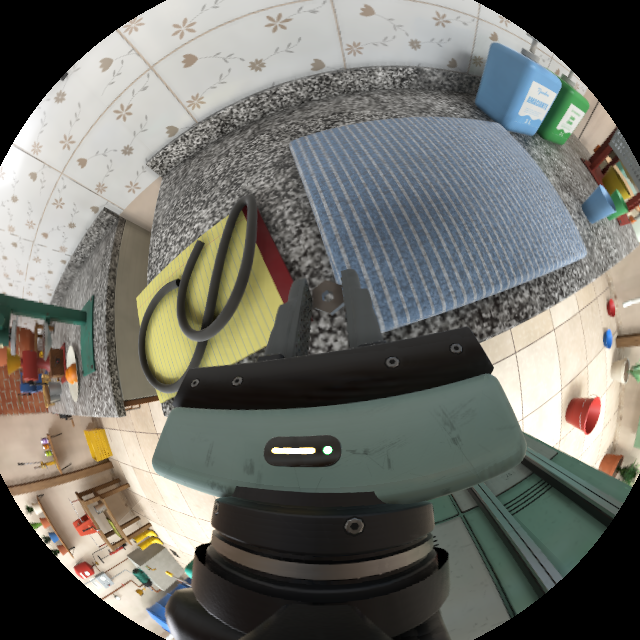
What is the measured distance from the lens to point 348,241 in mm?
223

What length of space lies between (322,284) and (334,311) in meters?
0.021

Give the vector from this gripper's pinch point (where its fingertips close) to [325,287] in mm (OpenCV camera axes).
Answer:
(-1, 1, -1)

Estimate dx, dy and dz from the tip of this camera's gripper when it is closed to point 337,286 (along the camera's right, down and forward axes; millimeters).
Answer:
(8, 1, -3)

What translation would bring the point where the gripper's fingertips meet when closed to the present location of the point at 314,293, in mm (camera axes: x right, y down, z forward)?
(-8, 5, 0)

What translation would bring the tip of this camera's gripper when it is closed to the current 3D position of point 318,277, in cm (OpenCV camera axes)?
(-0.6, -2.6, 10.0)

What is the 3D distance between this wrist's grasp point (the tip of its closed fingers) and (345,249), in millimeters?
92

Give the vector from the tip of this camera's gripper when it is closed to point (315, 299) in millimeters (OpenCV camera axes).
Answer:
(-8, 10, -1)

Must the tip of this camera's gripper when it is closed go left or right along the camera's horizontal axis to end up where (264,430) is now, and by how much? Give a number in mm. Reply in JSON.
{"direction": "left", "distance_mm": 19}

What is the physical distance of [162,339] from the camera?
11.06 inches

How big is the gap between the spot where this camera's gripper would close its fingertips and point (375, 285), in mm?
81

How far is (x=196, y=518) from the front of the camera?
3.666 feet

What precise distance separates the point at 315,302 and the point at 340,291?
1.9 centimetres

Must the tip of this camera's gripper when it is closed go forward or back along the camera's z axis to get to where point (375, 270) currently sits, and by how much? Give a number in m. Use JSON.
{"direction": "forward", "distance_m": 0.063}

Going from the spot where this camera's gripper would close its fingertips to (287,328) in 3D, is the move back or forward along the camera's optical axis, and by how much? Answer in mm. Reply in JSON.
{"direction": "back", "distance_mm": 46}

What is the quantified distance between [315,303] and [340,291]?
1.9cm

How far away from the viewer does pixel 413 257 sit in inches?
8.17

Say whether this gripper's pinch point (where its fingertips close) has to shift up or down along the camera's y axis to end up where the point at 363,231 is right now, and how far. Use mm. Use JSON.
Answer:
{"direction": "up", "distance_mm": 75}

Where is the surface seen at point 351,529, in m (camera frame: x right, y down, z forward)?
(0.005, 0.036, 0.024)

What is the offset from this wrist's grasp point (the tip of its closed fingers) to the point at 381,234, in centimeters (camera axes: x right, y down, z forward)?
(6.4, -7.0, 6.6)
